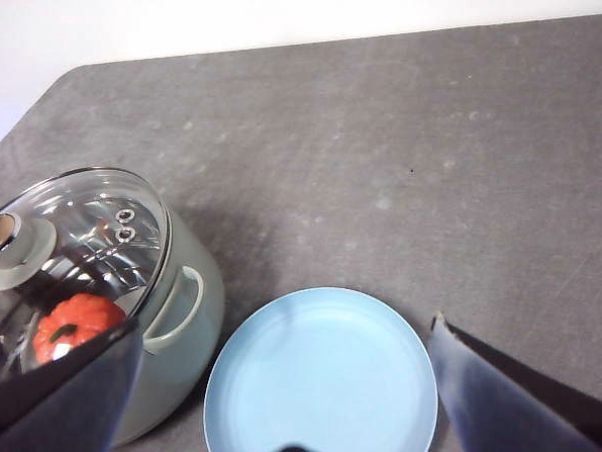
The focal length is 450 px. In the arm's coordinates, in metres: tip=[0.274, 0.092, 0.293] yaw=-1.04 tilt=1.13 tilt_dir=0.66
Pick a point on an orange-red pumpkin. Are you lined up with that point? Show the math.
Orange-red pumpkin: pixel (78, 323)
Where the gripper would land, going straight down: below the picture
Error right in the picture ≈ -0.232 m
Error up in the picture ≈ 0.143 m
Picture right, in the arm's axes = (cos(yaw), sin(yaw)) = (cos(-1.04), sin(-1.04)) = (0.506, -0.862)
Picture up, in the arm's axes = (-sin(yaw), cos(yaw)) = (0.862, 0.506)
Move = error right × picture right + error up × picture up = -0.232 × (0.506, -0.862) + 0.143 × (0.862, 0.506) = (0.006, 0.272) m
Target = tip + move = (0.274, 0.092) + (0.006, 0.272) = (0.280, 0.364) m
Distance to move = √(0.006² + 0.272²) = 0.272 m
Lined up (within 0.02 m)? 0.272 ≥ 0.02, so no
